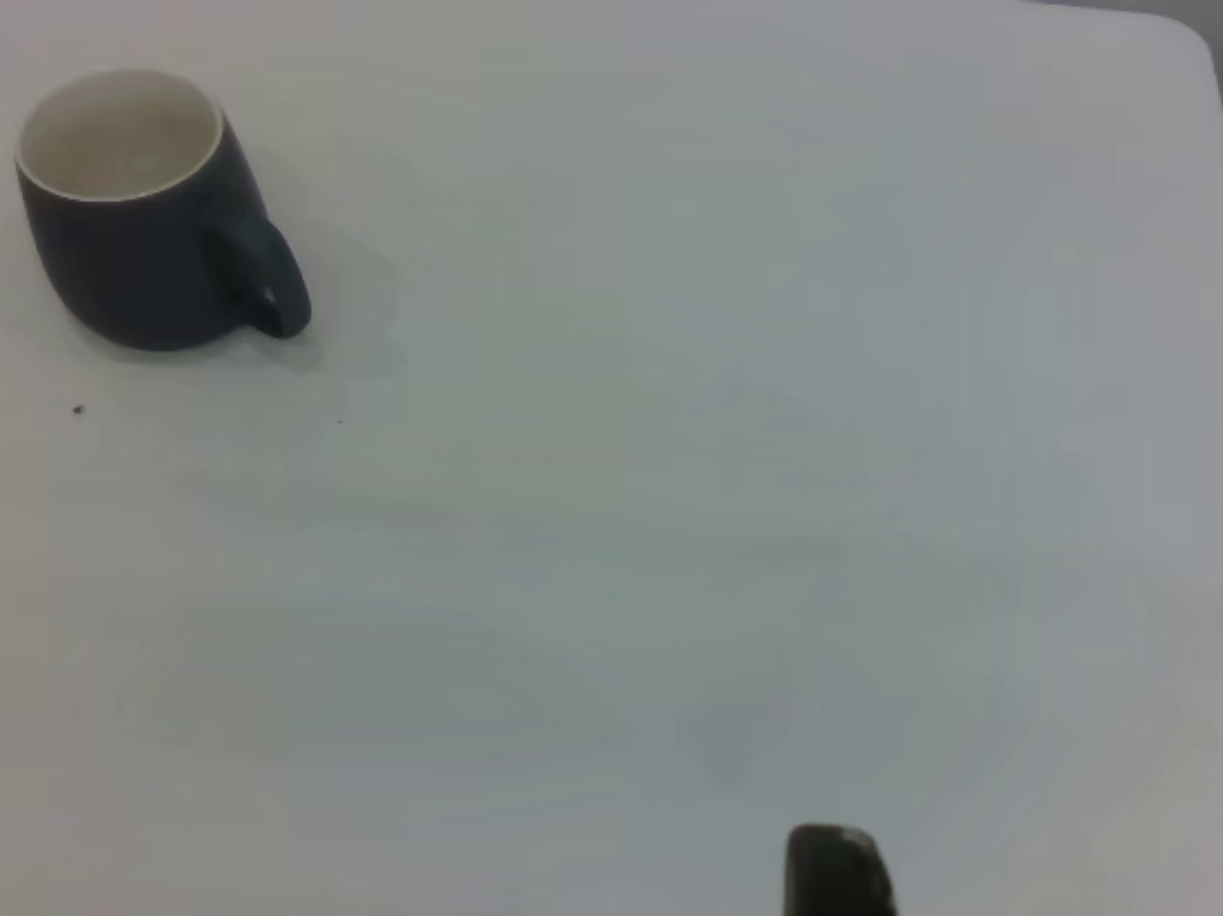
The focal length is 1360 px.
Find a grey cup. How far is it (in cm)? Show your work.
Location: (133, 236)
Edges: (48, 272), (252, 175)
Apparent span = √((252 - 48)² + (272 - 175)²) = 226 px
Real span ≈ 9.3 cm
Distance = focal length · real span / apparent span = 1360 · 9.3 / 226 = 56.0 cm
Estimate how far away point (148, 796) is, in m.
0.49
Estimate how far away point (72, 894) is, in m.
0.47
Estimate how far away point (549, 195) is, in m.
0.66
